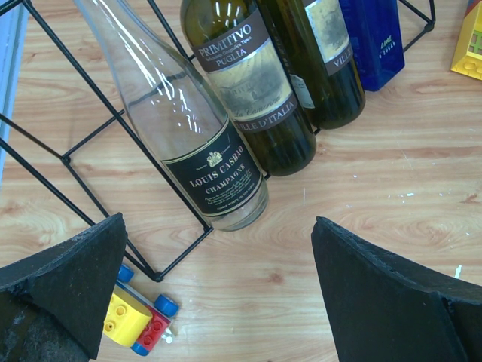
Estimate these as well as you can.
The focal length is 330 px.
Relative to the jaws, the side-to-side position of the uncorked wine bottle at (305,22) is 8.1 cm to the right.
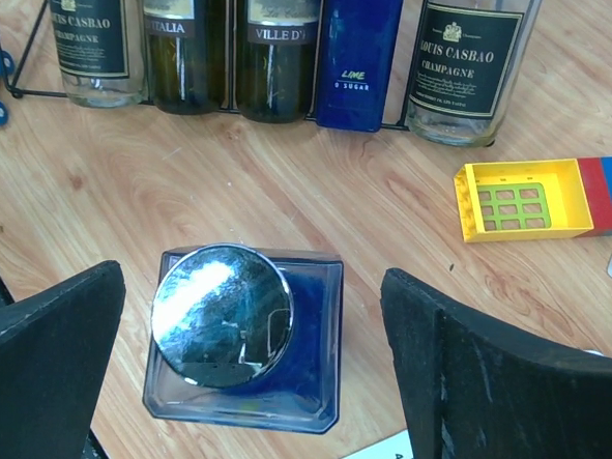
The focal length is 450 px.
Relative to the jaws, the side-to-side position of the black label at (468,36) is 15.7 cm to the right.
